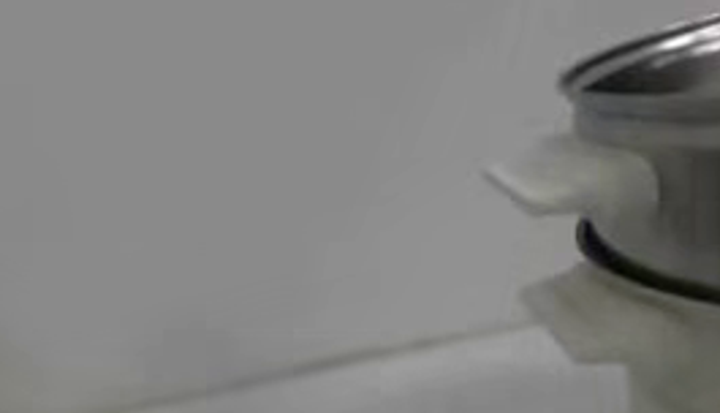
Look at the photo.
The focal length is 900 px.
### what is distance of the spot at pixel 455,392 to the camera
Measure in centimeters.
Close to 64.0 centimetres.

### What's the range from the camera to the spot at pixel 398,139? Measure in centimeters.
69.8 centimetres or so.

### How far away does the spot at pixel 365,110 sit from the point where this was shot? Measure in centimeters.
It's 69.2 centimetres away.

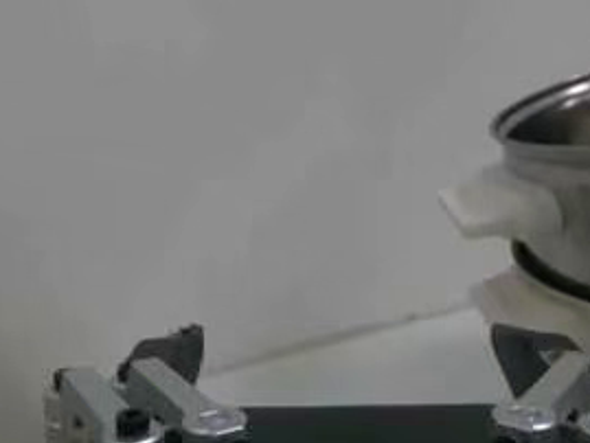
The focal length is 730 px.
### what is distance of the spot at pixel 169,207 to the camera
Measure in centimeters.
Close to 71.2 centimetres.

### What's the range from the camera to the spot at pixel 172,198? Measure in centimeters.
71.0 centimetres or so.

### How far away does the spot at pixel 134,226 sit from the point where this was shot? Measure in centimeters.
It's 71.8 centimetres away.

